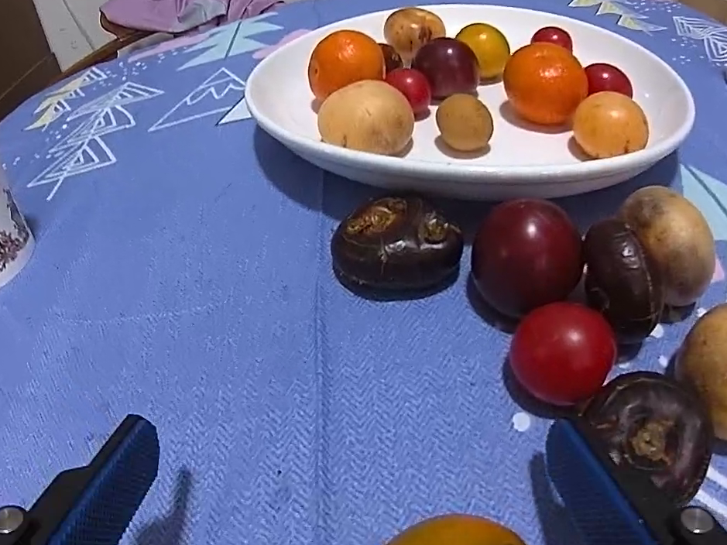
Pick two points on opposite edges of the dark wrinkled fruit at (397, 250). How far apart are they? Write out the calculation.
True size ≈ 3.8 cm
Endpoints: (397, 196), (397, 296)
Size in the image = 296 - 196 = 100 px
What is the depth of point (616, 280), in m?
0.126
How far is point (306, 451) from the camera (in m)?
0.137
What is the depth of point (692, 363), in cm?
11.3
